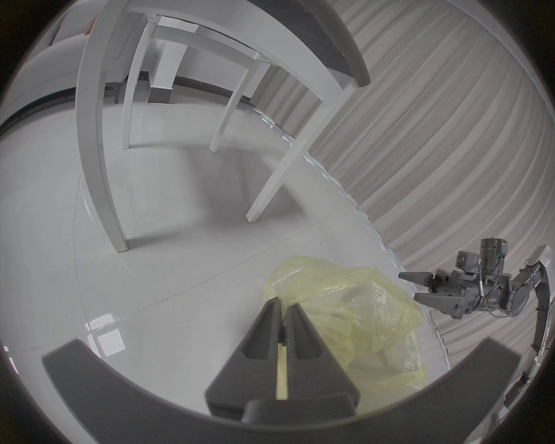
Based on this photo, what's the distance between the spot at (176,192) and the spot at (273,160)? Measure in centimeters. Close to 60.8cm.
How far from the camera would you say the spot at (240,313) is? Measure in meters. Estimated at 0.274m.
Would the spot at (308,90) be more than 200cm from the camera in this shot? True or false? false
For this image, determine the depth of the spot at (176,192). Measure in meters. The camera is 0.357m from the spot at (176,192).
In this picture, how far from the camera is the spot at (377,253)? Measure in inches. Around 35.4in.
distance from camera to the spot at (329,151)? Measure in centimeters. Around 125.4cm.
